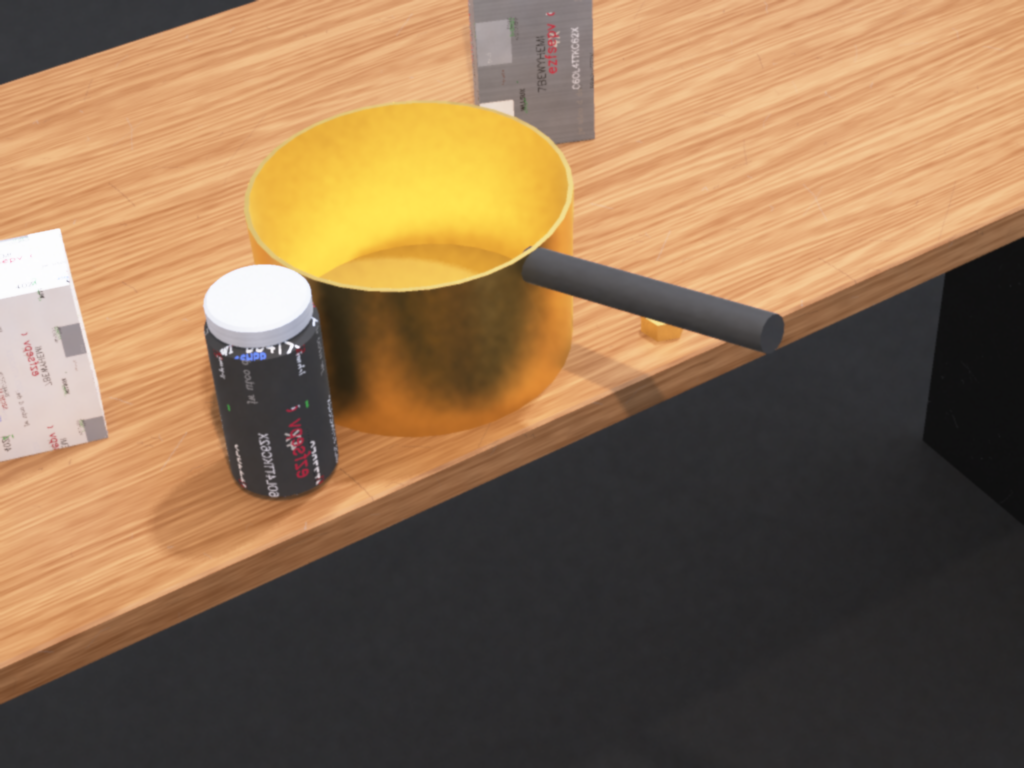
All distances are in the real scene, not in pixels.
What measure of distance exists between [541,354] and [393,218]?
0.593ft

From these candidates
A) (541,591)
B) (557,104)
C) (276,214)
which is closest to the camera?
(276,214)

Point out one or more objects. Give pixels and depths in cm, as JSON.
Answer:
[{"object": "pot", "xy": [440, 227], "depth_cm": 127.0}]

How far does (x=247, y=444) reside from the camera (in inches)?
42.24

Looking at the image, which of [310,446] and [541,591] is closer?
[310,446]

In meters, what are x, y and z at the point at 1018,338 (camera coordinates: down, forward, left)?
(-0.054, 2.234, -0.605)

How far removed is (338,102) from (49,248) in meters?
0.384

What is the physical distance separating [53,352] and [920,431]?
1633 millimetres

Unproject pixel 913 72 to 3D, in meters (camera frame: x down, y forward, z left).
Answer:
(-0.237, 1.424, -0.305)

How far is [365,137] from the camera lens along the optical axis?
3.998ft

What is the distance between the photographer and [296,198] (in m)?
1.207

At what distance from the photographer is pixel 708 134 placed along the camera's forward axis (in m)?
1.372

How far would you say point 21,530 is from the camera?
3.584 feet

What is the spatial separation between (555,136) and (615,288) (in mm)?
350

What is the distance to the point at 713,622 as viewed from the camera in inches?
89.37

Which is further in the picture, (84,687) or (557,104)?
(84,687)

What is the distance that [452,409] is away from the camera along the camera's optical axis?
3.697 ft

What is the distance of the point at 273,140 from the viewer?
54.80 inches
